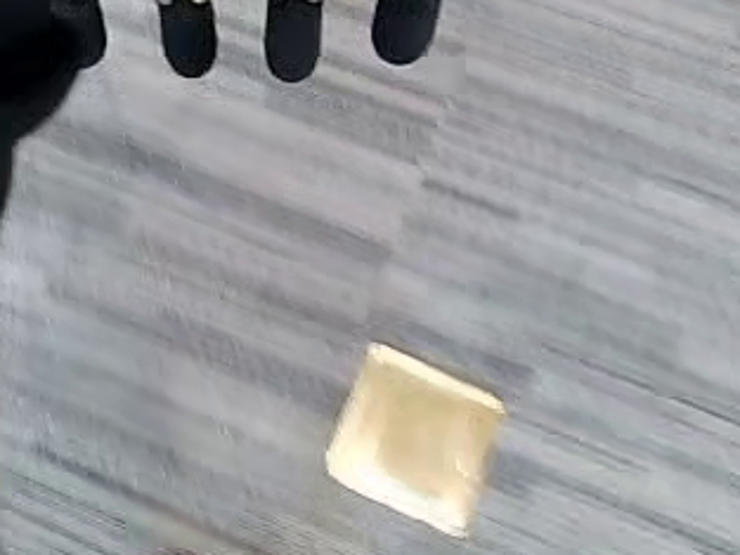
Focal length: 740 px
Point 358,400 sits 60.9 cm from the camera.
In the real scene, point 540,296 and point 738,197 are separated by 17.9 cm, point to point.
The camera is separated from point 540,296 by 63.2 cm.
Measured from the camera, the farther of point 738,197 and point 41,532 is point 738,197.
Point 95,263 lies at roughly 59.1 cm from the camera.
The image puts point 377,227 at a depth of 62.7 cm.
